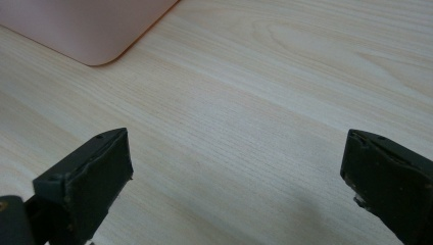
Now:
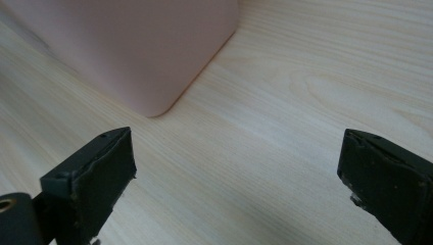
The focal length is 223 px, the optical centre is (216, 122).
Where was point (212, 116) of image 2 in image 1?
[168, 64]
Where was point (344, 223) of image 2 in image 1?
[313, 158]
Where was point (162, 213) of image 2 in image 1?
hidden
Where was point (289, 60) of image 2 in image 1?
[251, 11]
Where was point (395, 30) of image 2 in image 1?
out of view
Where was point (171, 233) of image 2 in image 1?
hidden
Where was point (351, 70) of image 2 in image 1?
[314, 20]
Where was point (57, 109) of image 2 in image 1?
out of view
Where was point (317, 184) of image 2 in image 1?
[283, 123]
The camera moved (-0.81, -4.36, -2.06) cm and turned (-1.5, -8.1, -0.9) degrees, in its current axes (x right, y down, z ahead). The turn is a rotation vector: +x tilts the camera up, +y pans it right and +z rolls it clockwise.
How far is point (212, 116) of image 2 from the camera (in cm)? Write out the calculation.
In image 1: (168, 64)
Lens distortion: small
Without the rotation = (168, 64) rotated by (1.5, 8.1, 0.9) degrees = (201, 58)
Disparity in y = 58 - 116 = -58 px
Pixels from centre = 58 - 122 = -64 px
Depth = (focal length * move down - pixels from centre * move ahead) / disparity = (223 * (-4.36) - (-64) * (-2.06)) / (-58) = (-972.28 - 131.84) / (-58) = -1104.12 / (-58) = 19.0 cm
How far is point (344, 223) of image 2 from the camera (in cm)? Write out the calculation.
In image 1: (313, 158)
Lens distortion: small
Without the rotation = (313, 158) rotated by (1.5, 8.1, 0.9) degrees = (352, 156)
Disparity in y = 156 - 223 = -67 px
Pixels from centre = 156 - 122 = 34 px
Depth = (focal length * move down - pixels from centre * move ahead) / disparity = (223 * (-4.36) - 34 * (-2.06)) / (-67) = (-972.28 - (-70.04)) / (-67) = -902.24 / (-67) = 13.5 cm
